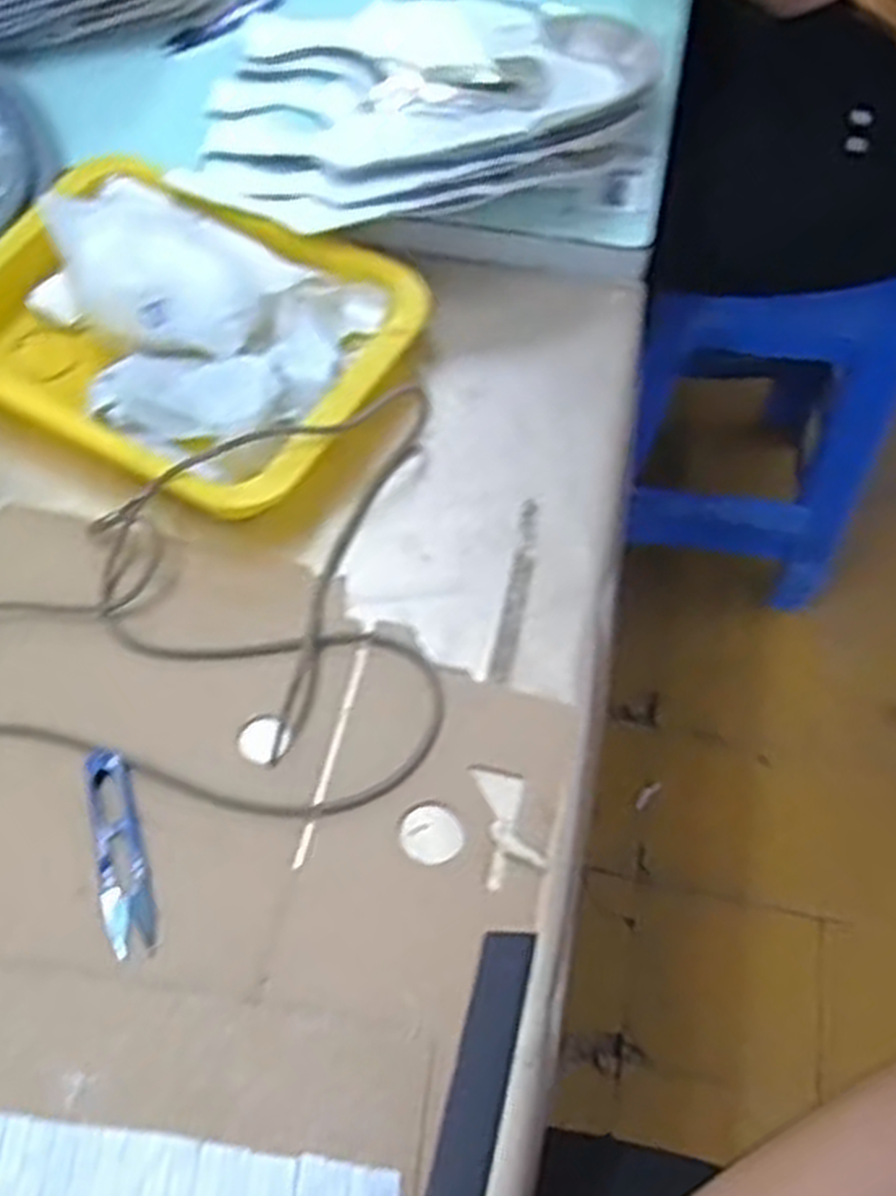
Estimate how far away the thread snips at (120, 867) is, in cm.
51.8
